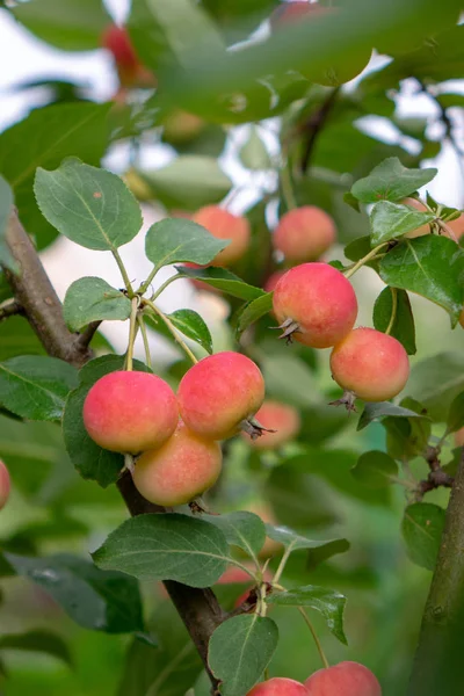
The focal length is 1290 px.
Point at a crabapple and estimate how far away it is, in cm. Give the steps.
Position in the image: (130, 412)
Edge pixels: (82, 414), (178, 410)
Apparent size = sqrt((178 - 82)^2 + (414 - 410)^2) = 96 px
Physical size: about 3.0 cm
Distance = focal length * physical size / apparent size = 1290 * 3.0 / 96 = 40.3 cm
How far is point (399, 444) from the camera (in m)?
0.524
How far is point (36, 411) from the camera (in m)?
0.473
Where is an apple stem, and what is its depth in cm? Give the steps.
Position in the image: (131, 334)
Edge pixels: (129, 371), (136, 297)
Apparent size = sqrt((136 - 129)^2 + (371 - 297)^2) = 74 px
Physical size: about 2.5 cm
Distance = focal length * physical size / apparent size = 1290 * 2.5 / 74 = 43.6 cm
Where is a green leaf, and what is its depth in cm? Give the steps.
Position in the image: (166, 550)
Edge pixels: (100, 546), (229, 555)
Apparent size = sqrt((229 - 100)^2 + (555 - 546)^2) = 129 px
Physical size: about 4.5 cm
Distance = focal length * physical size / apparent size = 1290 * 4.5 / 129 = 45.0 cm
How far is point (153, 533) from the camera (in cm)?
45.2
